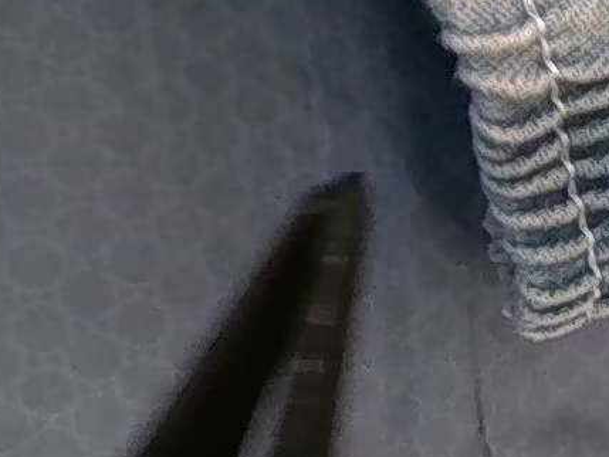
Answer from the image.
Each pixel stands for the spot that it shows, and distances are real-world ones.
* **Distance (the point at (582, 92), the point at (376, 161)):** 3 centimeters.
* **the point at (523, 409) z distance from camera:** 15 centimeters.
* **depth of the point at (582, 92):** 12 centimeters.
* **the point at (40, 311) distance from lens:** 13 centimeters.
* **lens-to-point at (176, 12) distance:** 13 centimeters.
* **sensor-to-point at (115, 78) distance:** 13 centimeters.
* **est. distance the point at (523, 409) to the point at (115, 78):** 8 centimeters.
